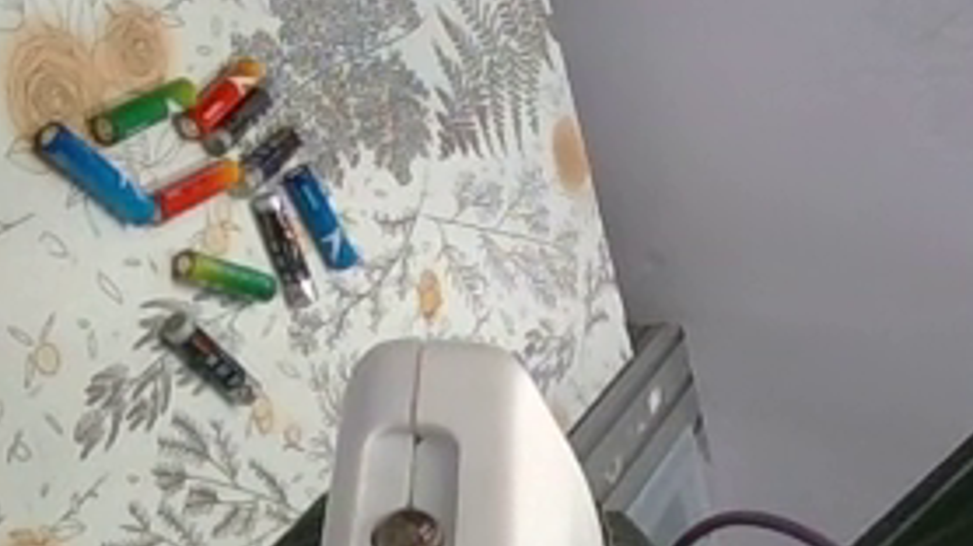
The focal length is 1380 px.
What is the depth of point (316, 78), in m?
0.526
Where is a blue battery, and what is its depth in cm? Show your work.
Pixel: (64, 148)
Opposite edges: (40, 130), (154, 223)
Span in the image = √((154 - 40)² + (223 - 130)²) = 147 px
Actual span ≈ 4.6 cm
Distance = focal length · actual span / span in the image = 1380 · 4.6 / 147 = 43.2 cm
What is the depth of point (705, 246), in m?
0.802
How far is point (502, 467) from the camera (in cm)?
10.0
